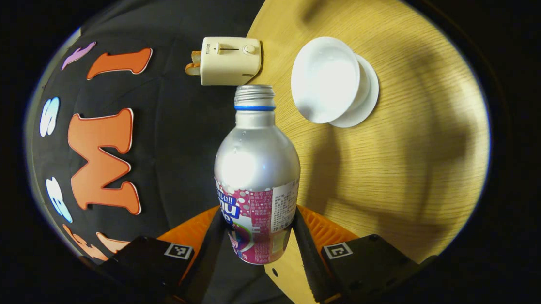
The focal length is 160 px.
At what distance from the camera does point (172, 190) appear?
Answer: 38.0 cm.
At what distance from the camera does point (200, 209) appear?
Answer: 41.2 cm.
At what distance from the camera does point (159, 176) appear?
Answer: 37.0 cm.
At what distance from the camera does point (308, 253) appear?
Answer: 7.4 cm.
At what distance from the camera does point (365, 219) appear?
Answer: 12.4 cm.
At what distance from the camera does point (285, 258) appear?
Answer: 31.1 cm.
